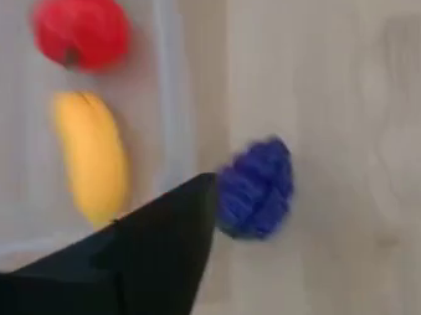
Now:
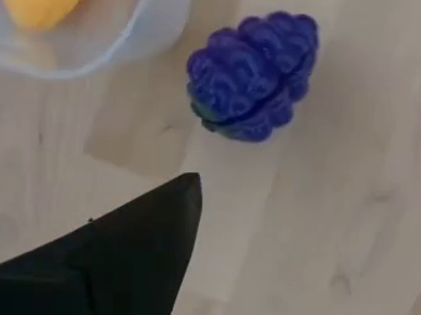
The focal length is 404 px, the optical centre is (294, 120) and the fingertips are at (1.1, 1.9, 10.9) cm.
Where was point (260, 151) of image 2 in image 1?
[278, 245]
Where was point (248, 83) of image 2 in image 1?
[249, 195]
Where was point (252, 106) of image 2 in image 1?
[253, 206]
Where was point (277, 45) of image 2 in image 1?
[259, 163]
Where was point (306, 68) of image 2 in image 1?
[286, 173]
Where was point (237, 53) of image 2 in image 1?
[237, 179]
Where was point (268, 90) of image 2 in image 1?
[261, 194]
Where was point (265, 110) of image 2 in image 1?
[265, 209]
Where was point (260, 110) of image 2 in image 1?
[261, 209]
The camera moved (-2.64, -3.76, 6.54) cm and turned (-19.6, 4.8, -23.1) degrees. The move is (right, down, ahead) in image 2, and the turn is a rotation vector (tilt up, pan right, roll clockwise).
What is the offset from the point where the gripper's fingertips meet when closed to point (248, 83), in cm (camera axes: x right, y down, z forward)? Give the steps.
In image 1: (249, 195)
Lens distortion: small
With the camera's turn undone = (249, 195) rotated by (19.6, -4.8, 23.1) degrees = (216, 28)
Shift in y = 28 - 83 = -55 px
Pixels from centre = 28 - 120 = -92 px
Depth = (focal length * move down - pixels from centre * move ahead) / shift = (404 * (-3.76) - (-92) * 6.54) / (-55) = (-1519.04 - (-601.68)) / (-55) = -917.36 / (-55) = 16.7 cm
Right of the camera = (x - centre x) * depth / focal length = (248 - 294) * 16.7 / 404 = -1.9 cm
Down from the camera = (y - centre y) * depth / focal length = (83 - 120) * 16.7 / 404 = -1.5 cm
Offset = (right, down, depth) - fingertips = (-1.9, -1.5, 16.7) - (1.1, 1.9, 10.9) = (-3.0, -3.4, 5.8) cm
Would the fingertips close on that exact spot? no
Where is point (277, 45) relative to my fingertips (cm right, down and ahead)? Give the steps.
In image 1: (259, 163)
Lens distortion: small
With the camera's turn undone = (259, 163) rotated by (19.6, -4.8, 23.1) degrees = (237, 1)
Shift in y = 1 - 45 = -44 px
Pixels from centre = 1 - 120 = -119 px
Depth = (focal length * move down - pixels from centre * move ahead) / shift = (404 * (-3.76) - (-119) * 6.54) / (-44) = (-1519.04 - (-778.26)) / (-44) = -740.78 / (-44) = 16.8 cm
Right of the camera = (x - centre x) * depth / focal length = (277 - 294) * 16.8 / 404 = -0.7 cm
Down from the camera = (y - centre y) * depth / focal length = (45 - 120) * 16.8 / 404 = -3.1 cm
Offset = (right, down, depth) - fingertips = (-0.7, -3.1, 16.8) - (1.1, 1.9, 10.9) = (-1.8, -5.0, 5.9) cm
Would the fingertips close on that exact spot? no
